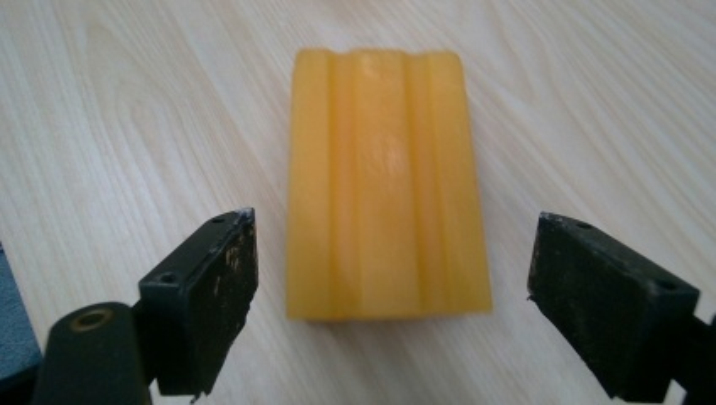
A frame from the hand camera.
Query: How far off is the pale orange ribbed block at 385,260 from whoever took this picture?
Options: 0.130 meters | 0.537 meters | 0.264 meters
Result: 0.130 meters
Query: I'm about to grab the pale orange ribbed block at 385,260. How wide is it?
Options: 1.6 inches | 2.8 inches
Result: 2.8 inches
